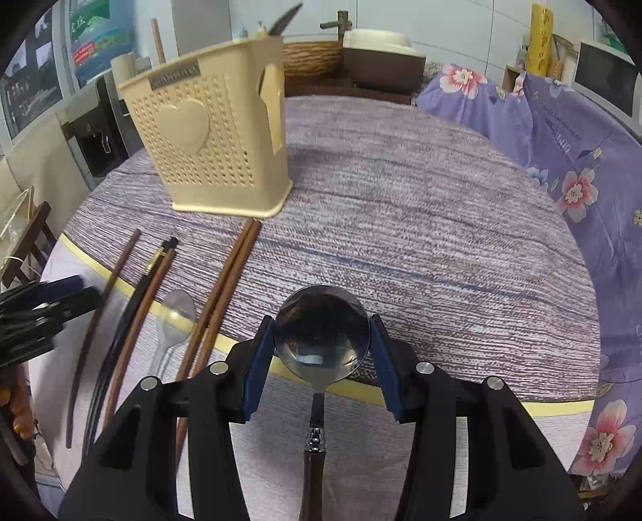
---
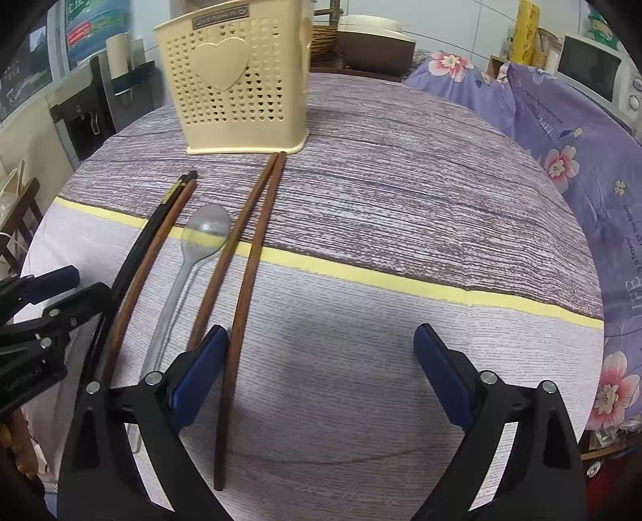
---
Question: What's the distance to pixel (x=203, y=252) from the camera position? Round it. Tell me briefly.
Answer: Estimated at 14 centimeters.

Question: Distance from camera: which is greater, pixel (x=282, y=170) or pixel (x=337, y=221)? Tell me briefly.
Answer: Probably pixel (x=282, y=170).

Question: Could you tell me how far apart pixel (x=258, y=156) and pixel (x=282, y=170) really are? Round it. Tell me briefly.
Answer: approx 4 centimeters

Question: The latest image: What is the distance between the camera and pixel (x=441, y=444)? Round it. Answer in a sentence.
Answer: The depth is 8 centimeters.

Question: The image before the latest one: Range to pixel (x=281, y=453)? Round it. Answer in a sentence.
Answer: Pixel (x=281, y=453) sits about 10 centimeters away.

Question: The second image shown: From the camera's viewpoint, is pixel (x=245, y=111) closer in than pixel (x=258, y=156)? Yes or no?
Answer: yes

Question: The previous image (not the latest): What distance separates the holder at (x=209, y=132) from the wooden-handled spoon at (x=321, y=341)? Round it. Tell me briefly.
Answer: About 16 centimeters.

